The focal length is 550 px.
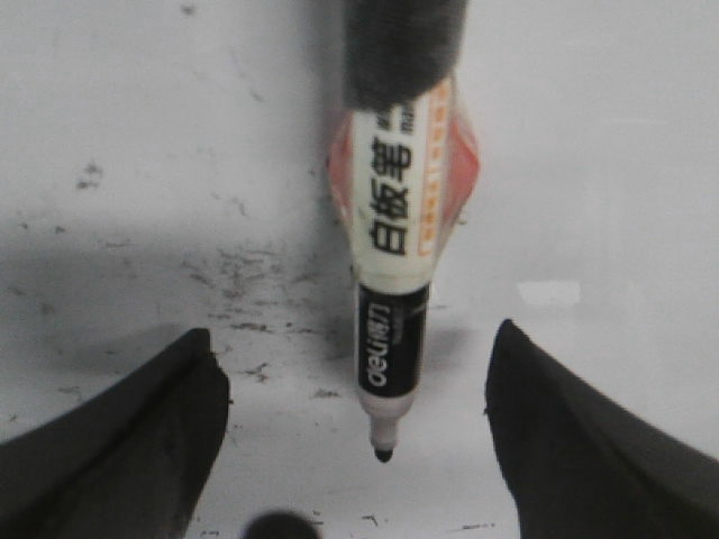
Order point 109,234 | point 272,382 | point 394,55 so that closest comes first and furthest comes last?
point 394,55, point 109,234, point 272,382

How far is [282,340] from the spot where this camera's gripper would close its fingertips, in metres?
0.034

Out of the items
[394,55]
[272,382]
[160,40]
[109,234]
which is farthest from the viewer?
[272,382]

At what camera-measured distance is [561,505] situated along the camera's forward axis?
8.3 cm

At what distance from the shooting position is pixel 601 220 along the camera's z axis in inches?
4.92

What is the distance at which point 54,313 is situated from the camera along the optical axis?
0.135 metres

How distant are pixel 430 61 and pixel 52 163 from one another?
0.265 feet

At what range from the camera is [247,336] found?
0.463 feet

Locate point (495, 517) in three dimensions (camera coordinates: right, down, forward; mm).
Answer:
(46, 92, 190)

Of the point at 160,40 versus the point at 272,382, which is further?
the point at 272,382

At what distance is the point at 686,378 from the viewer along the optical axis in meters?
0.155

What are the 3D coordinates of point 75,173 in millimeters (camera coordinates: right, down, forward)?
(-58, -15, 114)

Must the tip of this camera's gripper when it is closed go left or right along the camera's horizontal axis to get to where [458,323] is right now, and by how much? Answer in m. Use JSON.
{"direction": "right", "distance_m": 0.026}

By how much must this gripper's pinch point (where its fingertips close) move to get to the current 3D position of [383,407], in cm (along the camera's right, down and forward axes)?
(0.5, 0.1, 0.1)

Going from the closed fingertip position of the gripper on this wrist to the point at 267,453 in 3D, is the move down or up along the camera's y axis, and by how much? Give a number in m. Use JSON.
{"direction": "down", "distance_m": 0.029}

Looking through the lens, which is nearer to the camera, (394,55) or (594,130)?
(394,55)

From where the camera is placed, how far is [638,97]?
0.358 feet

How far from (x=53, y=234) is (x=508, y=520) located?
0.168m

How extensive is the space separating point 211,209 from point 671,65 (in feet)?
0.314

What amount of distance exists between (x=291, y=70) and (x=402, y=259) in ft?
0.136

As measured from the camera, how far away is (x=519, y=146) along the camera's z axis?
0.375 feet

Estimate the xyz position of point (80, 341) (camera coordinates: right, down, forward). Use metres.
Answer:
(-0.070, 0.024, 0.140)

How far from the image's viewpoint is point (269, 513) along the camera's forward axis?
0.185 m

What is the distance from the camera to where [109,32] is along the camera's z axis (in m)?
0.099

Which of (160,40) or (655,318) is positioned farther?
(655,318)

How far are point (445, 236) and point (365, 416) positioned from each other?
77 mm
